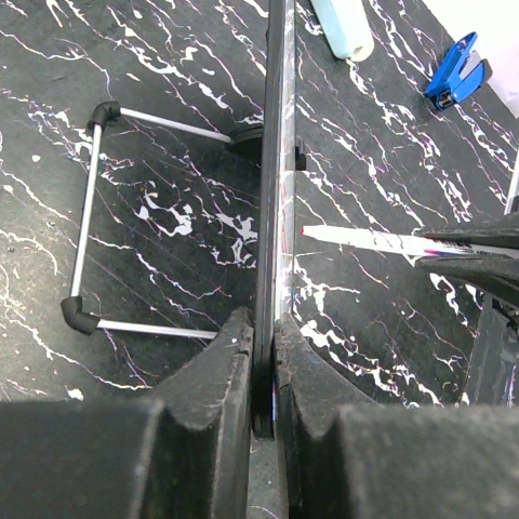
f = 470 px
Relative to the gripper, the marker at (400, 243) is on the right.
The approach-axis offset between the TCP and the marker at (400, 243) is 8.5 centimeters.
